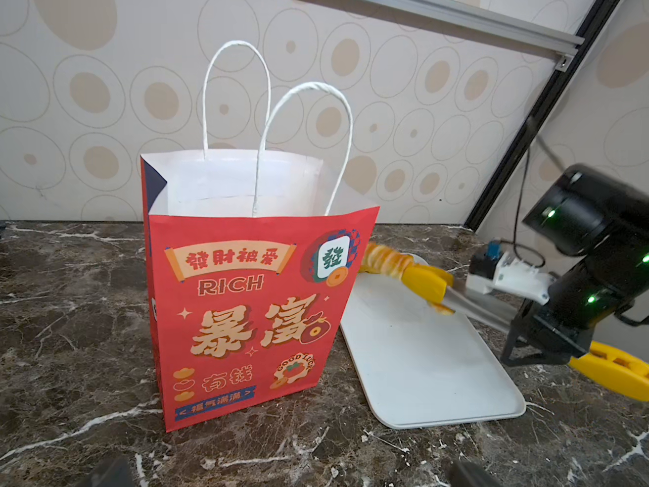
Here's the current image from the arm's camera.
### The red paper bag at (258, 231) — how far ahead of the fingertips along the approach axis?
195 mm

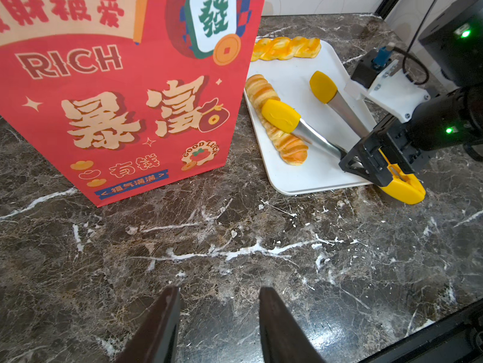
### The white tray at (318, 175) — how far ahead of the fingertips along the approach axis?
271 mm

